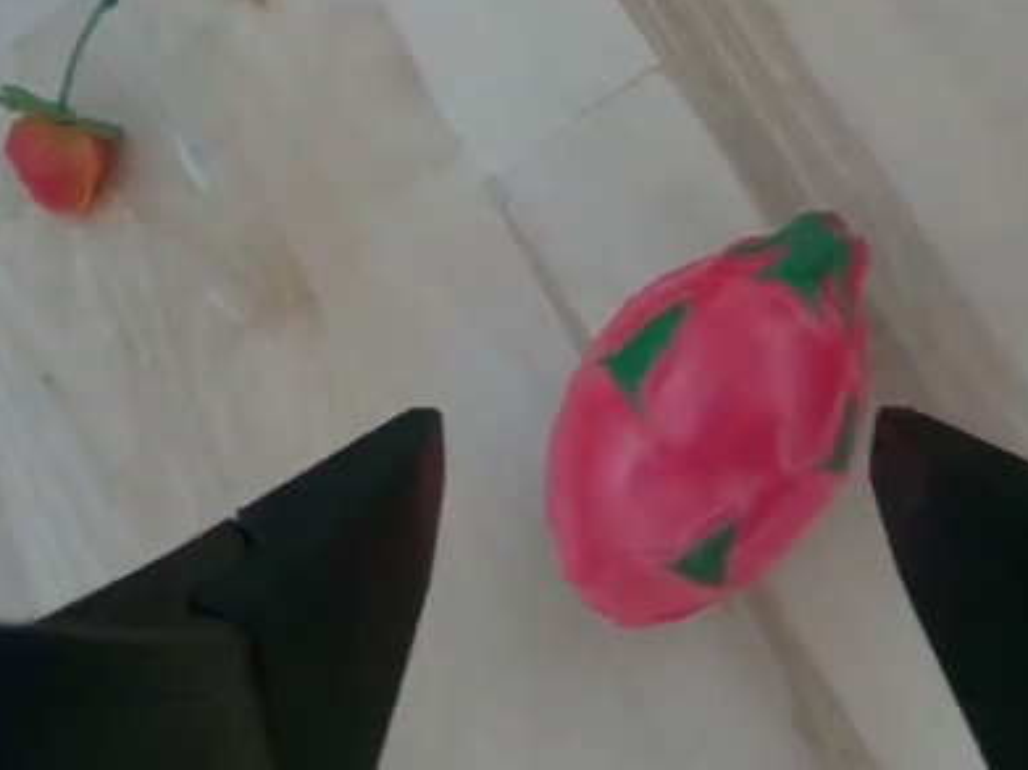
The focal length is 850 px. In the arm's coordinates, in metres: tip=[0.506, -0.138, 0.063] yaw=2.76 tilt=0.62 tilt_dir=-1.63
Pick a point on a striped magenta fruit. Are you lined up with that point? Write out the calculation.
Striped magenta fruit: at (719, 387)
Going straight down, the gripper lands at: (681, 459)
Gap right in the image ≈ 0.006 m
Gap up in the image ≈ 0.010 m
Image right, in the arm's axes = (cos(yaw), sin(yaw)) = (cos(2.76), sin(2.76)) = (-0.928, 0.372)
Image up, in the arm's axes = (-sin(yaw), cos(yaw)) = (-0.372, -0.928)
Move = gap right × image right + gap up × image up = 0.006 × (-0.928, 0.372) + 0.010 × (-0.372, -0.928) = (-0.009, -0.007) m
New position = tip + move = (0.506, -0.138) + (-0.009, -0.007) = (0.497, -0.145) m
Distance to move = √((-0.009)² + (-0.007)²) = 0.011 m
Lined up (within 0.02 m)? 0.011 < 0.02, so yes
